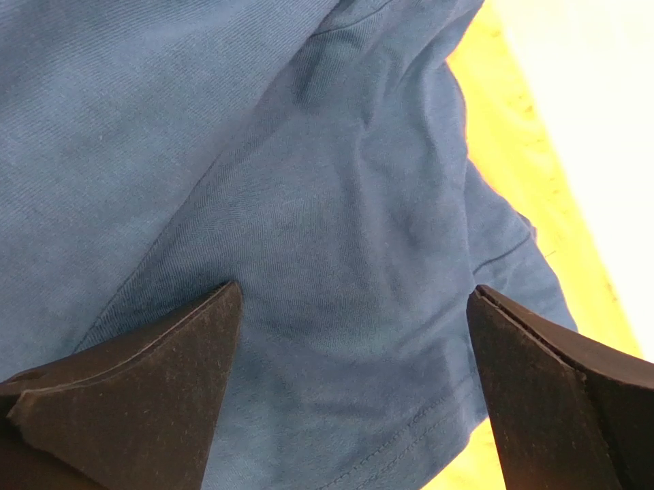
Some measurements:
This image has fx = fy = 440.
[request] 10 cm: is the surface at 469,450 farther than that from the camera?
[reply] Yes
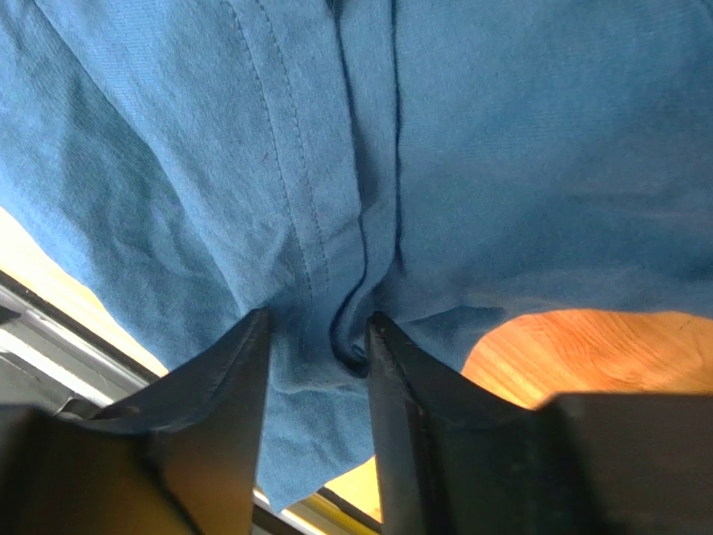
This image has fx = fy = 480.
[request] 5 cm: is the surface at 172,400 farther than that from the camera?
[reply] Yes
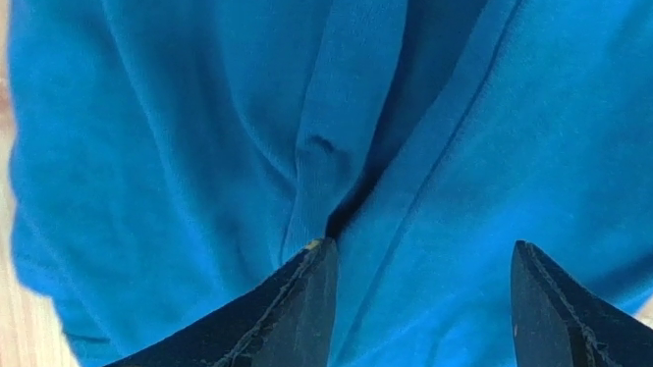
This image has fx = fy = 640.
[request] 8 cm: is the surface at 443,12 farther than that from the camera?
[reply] Yes
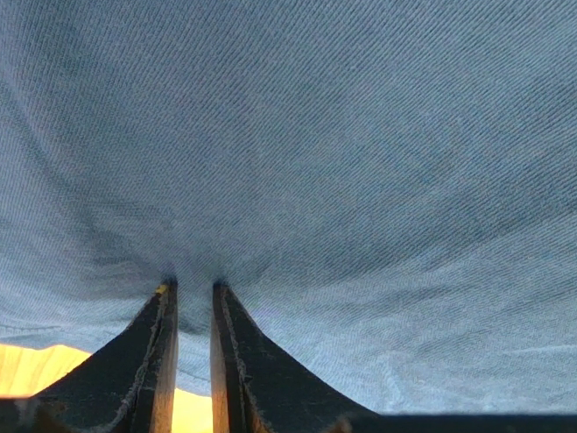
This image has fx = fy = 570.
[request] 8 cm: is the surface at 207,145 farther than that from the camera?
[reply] Yes
